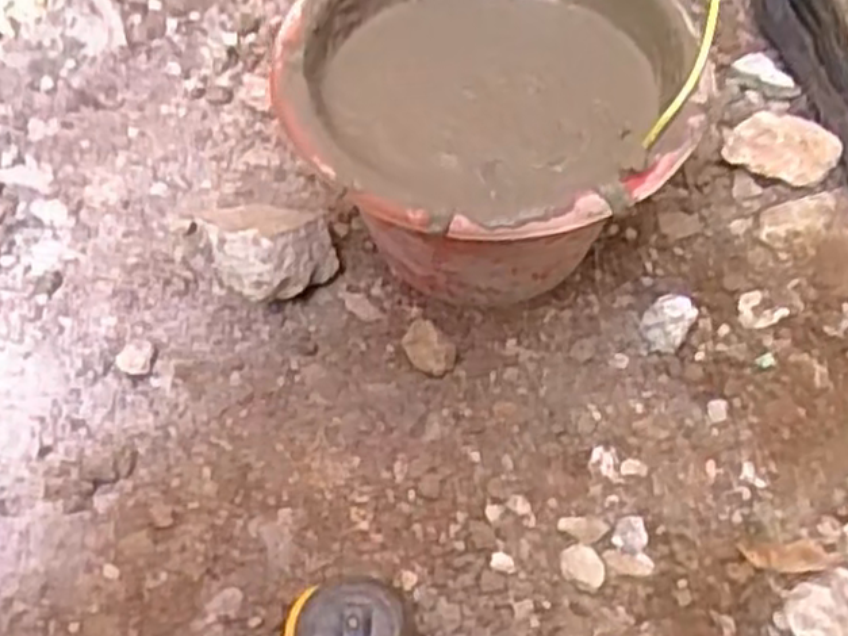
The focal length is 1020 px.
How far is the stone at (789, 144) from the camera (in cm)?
88.8
